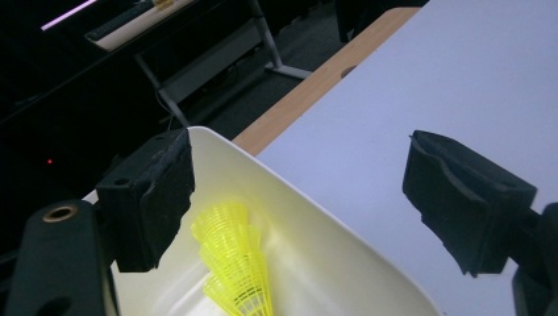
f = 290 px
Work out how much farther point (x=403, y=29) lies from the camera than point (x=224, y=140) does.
313 mm
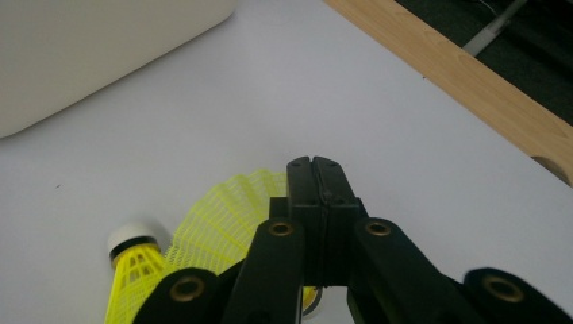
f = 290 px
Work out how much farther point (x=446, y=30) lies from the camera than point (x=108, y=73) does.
1126 mm
